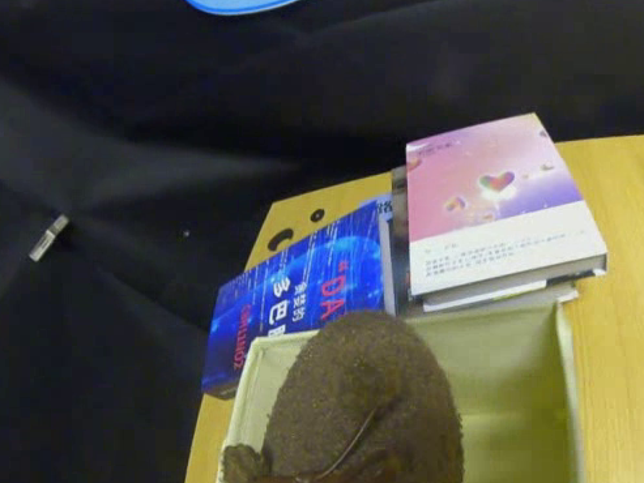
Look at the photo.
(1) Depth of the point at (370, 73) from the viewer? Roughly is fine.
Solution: The camera is 58 cm from the point at (370, 73).
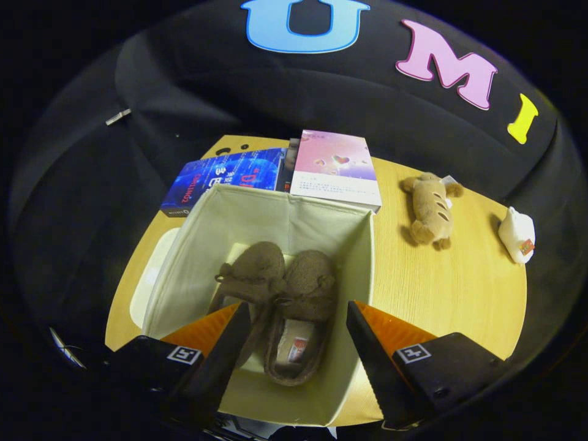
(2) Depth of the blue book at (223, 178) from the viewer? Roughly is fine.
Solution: The camera is 42 cm from the blue book at (223, 178).
